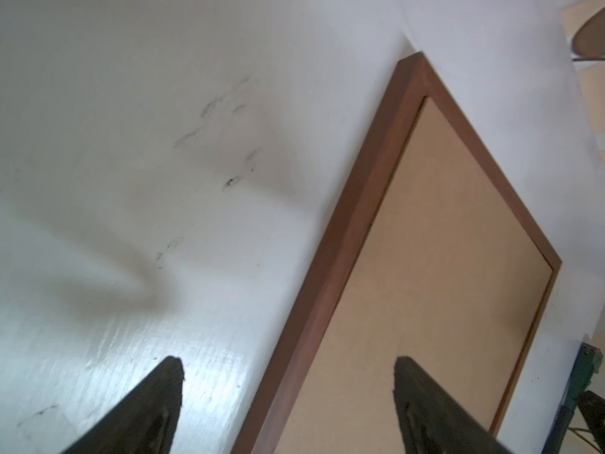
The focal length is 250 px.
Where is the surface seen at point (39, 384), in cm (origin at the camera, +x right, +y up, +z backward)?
(-9.9, -5.5, -8.9)

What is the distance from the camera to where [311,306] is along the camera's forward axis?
0.454ft

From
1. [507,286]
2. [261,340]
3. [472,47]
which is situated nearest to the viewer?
[261,340]

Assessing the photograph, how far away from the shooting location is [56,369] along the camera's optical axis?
0.091m

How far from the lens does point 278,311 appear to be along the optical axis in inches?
5.56

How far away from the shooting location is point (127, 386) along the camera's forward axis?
0.346 ft

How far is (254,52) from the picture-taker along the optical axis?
4.38 inches

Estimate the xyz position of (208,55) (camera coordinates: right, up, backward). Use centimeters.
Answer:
(-3.9, 6.6, -10.2)

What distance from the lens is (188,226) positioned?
0.355 feet

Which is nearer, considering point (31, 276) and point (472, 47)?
point (31, 276)

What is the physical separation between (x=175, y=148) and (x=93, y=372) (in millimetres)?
92

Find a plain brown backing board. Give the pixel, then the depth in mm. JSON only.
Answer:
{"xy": [438, 256], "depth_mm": 195}

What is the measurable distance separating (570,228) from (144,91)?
1.667 ft

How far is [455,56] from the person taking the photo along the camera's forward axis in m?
0.184

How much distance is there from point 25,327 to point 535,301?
1.431 ft

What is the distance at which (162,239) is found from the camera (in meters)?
0.104

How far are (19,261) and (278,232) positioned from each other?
0.099 m

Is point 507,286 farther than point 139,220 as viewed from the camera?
Yes
